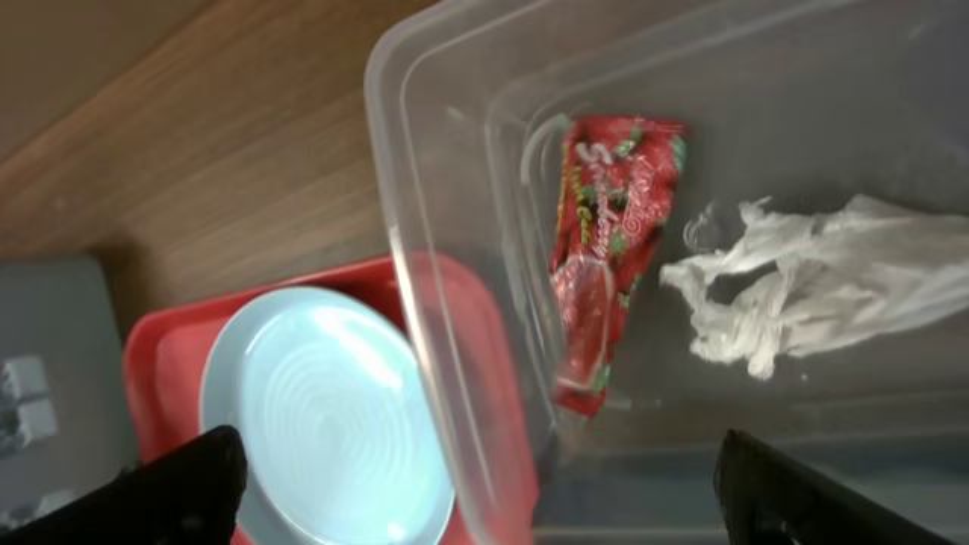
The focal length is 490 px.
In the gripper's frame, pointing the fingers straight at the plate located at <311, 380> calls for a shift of 10.8 centimeters to the left and 12.0 centimeters down.
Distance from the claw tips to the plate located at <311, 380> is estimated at 24.2 centimeters.
